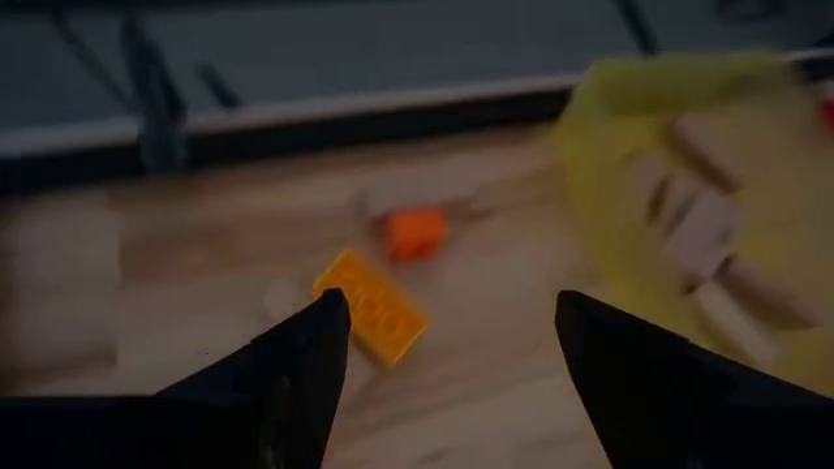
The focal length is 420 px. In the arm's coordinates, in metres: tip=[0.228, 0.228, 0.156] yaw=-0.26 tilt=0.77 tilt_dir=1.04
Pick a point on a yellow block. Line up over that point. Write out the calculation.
Yellow block: pixel (369, 306)
Going straight down, the gripper lands at: (378, 364)
Gap right in the image ≈ -0.007 m
Gap up in the image ≈ 0.031 m
Image right, in the arm's axes = (cos(yaw), sin(yaw)) = (cos(-0.26), sin(-0.26)) = (0.966, -0.257)
Image up, in the arm's axes = (-sin(yaw), cos(yaw)) = (0.257, 0.966)
Move = gap right · image right + gap up · image up = -0.007 · (0.966, -0.257) + 0.031 · (0.257, 0.966) = (0.001, 0.032) m
Target = tip + move = (0.228, 0.228) + (0.001, 0.032) = (0.229, 0.260) m
Distance to move = √(0.001² + 0.032²) = 0.032 m
Lined up before the move (within 0.02 m)? 0.032 ≥ 0.02, so no
